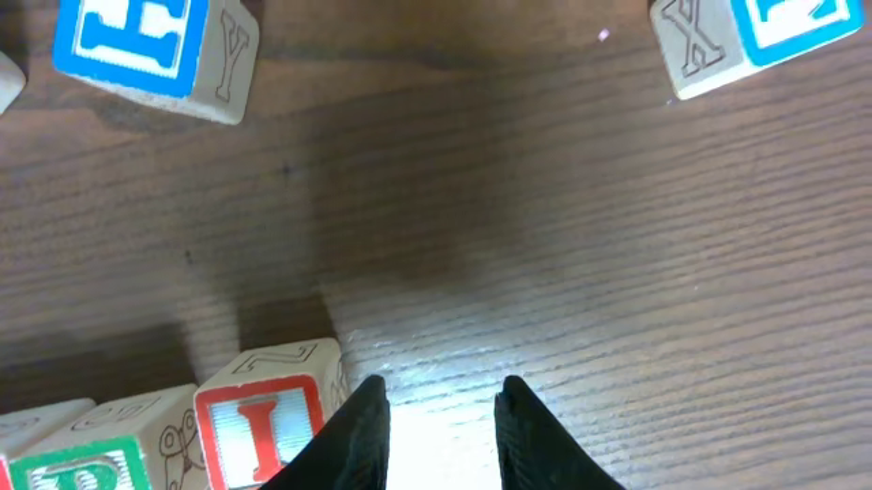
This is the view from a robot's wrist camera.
If this photo were rotated 90 degrees counterclockwise, would the block at <728, 38> be below or above the cube at <165, 52>?
above
If the cube at <165, 52> is handed over to where the block at <728, 38> sits, which way does it travel in the image, left or right?
right
